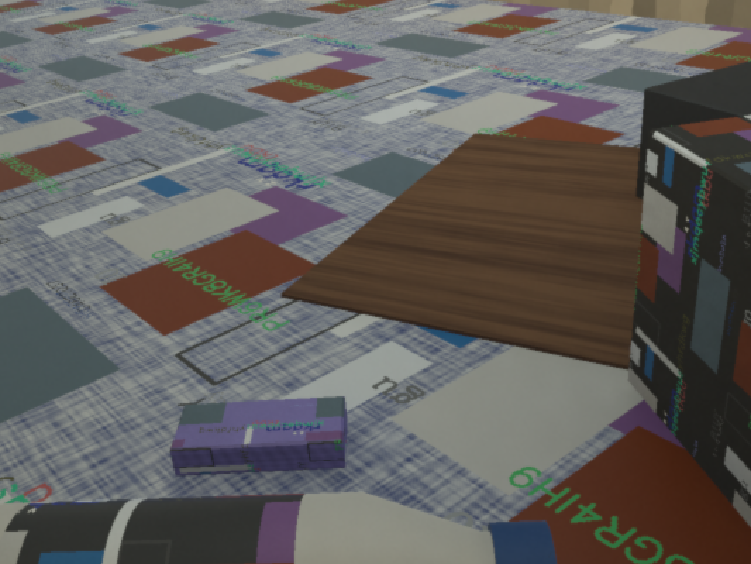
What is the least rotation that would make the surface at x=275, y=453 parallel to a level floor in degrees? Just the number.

89

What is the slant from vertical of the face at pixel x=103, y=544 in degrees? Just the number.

77

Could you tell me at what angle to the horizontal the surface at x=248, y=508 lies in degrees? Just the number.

14

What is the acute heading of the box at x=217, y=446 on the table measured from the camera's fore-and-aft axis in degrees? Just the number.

88

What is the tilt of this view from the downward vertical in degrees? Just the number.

62

